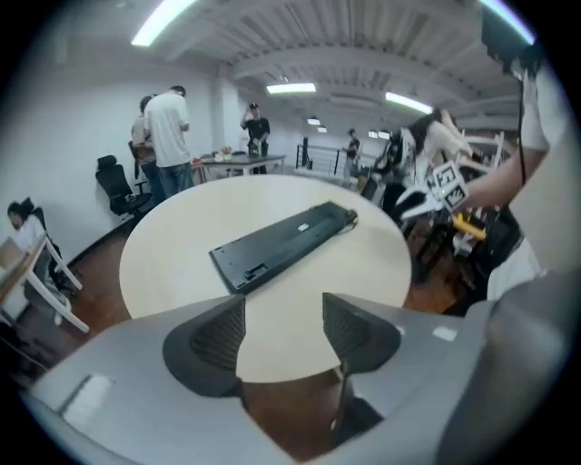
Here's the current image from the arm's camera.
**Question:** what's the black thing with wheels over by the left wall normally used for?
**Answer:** sitting at a desk

**Question:** Report the point-to-point distance between the keyboard at [283, 242] and point [212, 236]. Answer in centimeters. Digits only.
**Answer:** 18.1

**Question:** Camera distance of the keyboard at [283, 242]? Answer in centimeters. Digits only.
**Answer:** 28.4

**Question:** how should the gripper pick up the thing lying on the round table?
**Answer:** grip it gently across its narrow side

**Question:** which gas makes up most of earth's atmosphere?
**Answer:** nitrogen

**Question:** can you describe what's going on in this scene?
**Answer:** it's a busy indoor workspace with white walls and bright ceiling lights, seen from just behind a gripper's jaws. a round pale table sits in front with a dark item on it, and several people are standing or sitting around the room. someone close by on the right is next to a device with a black and white square marker on it.

